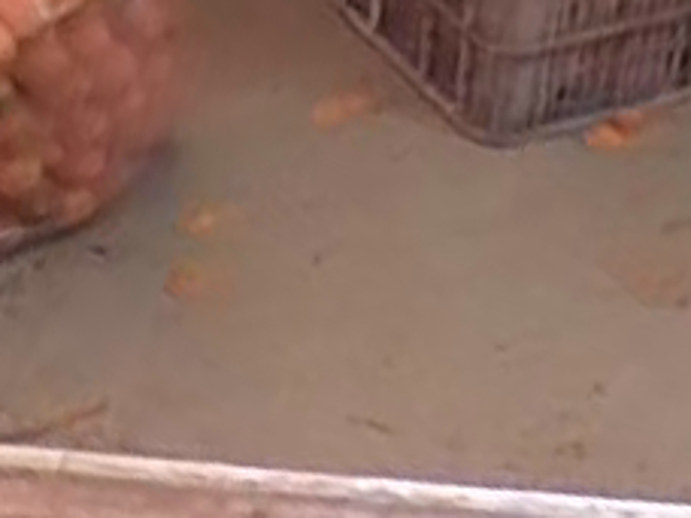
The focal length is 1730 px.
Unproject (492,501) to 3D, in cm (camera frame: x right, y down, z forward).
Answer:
(7.1, 11.8, 84.5)

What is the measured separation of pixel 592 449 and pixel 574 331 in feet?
0.492

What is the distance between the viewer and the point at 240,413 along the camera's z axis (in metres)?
1.359

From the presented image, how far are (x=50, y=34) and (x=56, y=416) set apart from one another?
0.302 meters

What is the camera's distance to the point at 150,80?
1453 millimetres

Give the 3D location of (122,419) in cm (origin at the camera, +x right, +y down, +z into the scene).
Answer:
(-17.7, 12.8, 136.8)

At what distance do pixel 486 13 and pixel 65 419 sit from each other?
60.6cm

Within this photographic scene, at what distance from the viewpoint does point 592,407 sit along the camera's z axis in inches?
52.43

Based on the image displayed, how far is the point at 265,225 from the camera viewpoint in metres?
1.543

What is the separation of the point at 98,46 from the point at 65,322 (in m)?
0.227

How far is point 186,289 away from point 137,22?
0.752 feet

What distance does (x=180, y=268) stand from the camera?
149.2 centimetres

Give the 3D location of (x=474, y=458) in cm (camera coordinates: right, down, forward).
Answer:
(9.8, 15.4, 134.3)

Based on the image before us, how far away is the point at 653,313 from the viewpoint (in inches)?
58.63

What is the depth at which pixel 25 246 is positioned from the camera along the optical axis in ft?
4.922

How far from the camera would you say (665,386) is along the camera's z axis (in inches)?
55.18

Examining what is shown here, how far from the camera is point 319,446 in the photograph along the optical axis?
1.337m
